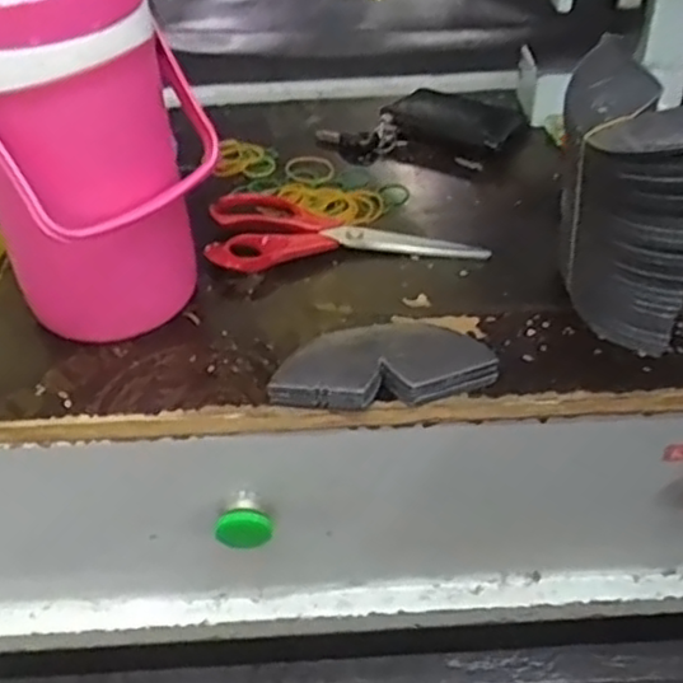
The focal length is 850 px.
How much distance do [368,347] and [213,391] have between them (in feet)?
0.334

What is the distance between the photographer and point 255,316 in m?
0.598

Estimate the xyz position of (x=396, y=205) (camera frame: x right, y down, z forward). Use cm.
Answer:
(4.4, -11.0, 68.4)

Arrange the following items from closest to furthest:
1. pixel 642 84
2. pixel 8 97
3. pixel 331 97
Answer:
1. pixel 8 97
2. pixel 642 84
3. pixel 331 97

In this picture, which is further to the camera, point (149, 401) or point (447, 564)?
point (447, 564)

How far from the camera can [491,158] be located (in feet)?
2.321

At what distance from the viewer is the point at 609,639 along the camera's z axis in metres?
0.725

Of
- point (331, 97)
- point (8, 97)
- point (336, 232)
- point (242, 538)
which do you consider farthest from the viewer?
point (331, 97)

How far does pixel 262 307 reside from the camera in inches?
23.76

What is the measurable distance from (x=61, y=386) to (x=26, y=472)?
119 mm

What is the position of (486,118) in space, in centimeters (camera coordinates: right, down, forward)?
(12.6, -19.4, 73.3)

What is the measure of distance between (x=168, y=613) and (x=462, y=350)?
0.324 m

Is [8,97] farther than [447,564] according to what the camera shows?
No

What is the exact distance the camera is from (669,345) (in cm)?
53.1

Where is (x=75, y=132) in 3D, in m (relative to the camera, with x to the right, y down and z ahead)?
(-0.150, -0.118, 0.480)

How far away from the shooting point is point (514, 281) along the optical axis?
59.3 cm

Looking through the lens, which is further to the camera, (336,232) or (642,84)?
(336,232)

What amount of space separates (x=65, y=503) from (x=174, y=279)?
19.7 centimetres

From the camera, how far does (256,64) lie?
66.60 inches

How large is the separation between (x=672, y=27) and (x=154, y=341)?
50.7 cm

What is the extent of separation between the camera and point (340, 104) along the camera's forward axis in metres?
0.804

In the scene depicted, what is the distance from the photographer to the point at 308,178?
0.713 m

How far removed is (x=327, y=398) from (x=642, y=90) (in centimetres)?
26.4
